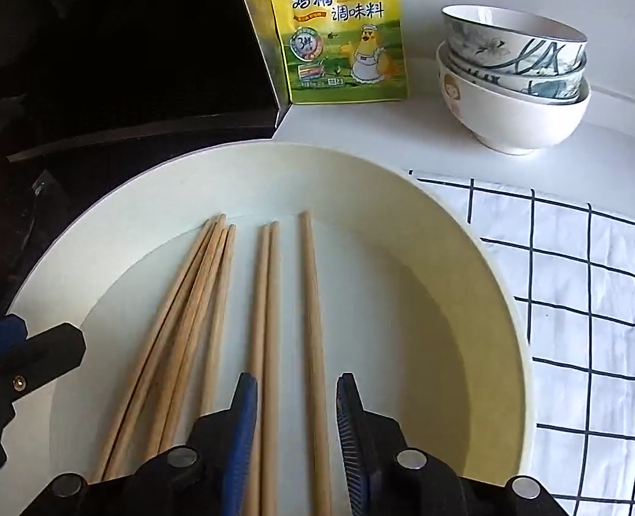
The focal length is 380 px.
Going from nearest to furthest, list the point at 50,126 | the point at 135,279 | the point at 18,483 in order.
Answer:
the point at 18,483 → the point at 135,279 → the point at 50,126

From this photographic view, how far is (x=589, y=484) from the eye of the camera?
140mm

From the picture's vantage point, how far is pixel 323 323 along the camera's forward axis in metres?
0.202

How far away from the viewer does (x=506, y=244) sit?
0.234 m

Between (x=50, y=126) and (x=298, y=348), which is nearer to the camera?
(x=298, y=348)

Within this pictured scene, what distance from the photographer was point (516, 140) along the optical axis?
0.860ft

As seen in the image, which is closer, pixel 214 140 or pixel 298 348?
pixel 298 348

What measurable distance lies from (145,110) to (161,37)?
4.42 inches

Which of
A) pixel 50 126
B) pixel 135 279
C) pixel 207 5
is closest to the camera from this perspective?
pixel 135 279

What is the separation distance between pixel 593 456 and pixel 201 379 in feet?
0.760

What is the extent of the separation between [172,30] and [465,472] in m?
0.410

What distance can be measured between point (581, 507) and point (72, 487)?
0.230 meters

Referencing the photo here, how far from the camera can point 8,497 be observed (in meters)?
0.122

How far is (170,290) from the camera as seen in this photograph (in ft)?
0.747

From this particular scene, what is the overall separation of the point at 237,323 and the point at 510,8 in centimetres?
36.2

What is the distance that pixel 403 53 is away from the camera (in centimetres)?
32.9

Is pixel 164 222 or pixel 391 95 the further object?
pixel 391 95

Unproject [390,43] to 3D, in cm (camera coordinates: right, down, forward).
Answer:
(7.2, -21.1, 32.2)

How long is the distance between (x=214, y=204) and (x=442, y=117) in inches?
9.23

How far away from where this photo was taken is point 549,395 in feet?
0.580

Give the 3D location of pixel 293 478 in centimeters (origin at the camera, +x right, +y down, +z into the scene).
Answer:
(-1.0, 10.3, 15.6)

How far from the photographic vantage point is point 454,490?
6.1 cm

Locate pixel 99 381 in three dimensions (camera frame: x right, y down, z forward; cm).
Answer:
(-13.9, 7.6, 20.2)
